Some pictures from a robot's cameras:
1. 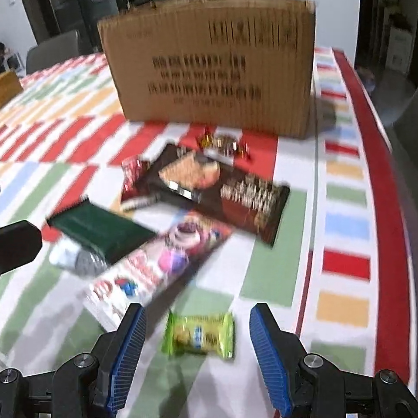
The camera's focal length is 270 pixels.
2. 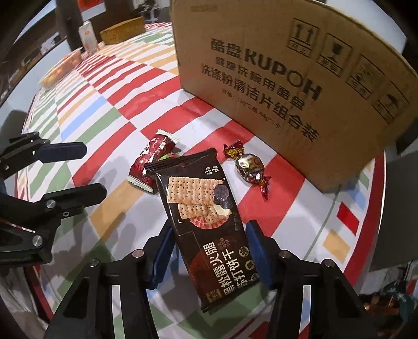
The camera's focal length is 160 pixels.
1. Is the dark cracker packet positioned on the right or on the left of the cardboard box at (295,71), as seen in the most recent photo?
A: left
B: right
A
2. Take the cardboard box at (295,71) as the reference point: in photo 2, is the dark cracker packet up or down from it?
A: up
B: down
B
